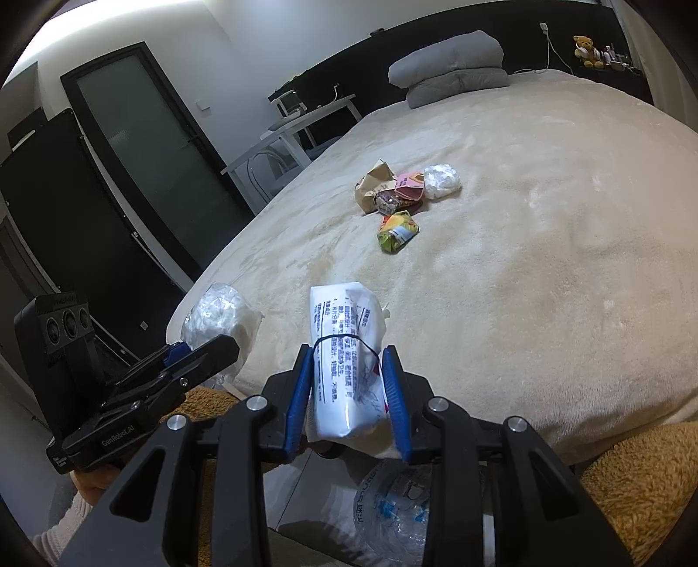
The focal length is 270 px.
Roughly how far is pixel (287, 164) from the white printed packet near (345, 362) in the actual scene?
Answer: 6.5 ft
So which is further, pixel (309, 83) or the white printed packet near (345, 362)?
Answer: pixel (309, 83)
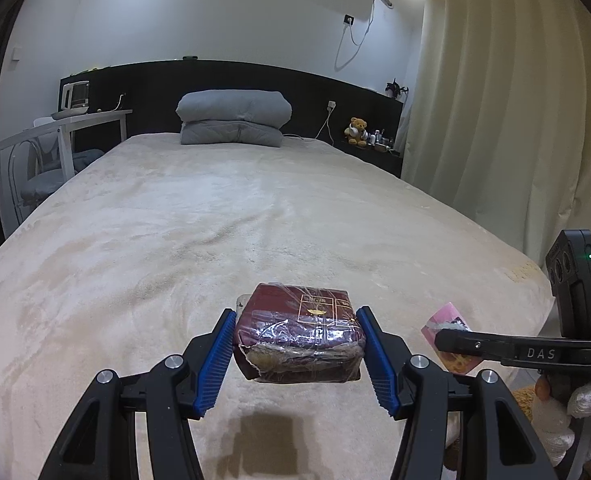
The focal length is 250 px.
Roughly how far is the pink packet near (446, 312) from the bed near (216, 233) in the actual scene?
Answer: 1.1 ft
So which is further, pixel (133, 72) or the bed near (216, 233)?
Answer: pixel (133, 72)
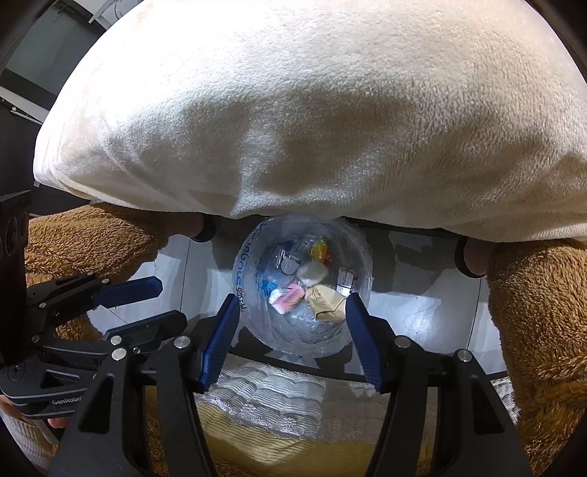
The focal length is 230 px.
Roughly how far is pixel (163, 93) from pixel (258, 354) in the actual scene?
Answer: 1.8 ft
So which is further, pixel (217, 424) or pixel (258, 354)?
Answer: pixel (258, 354)
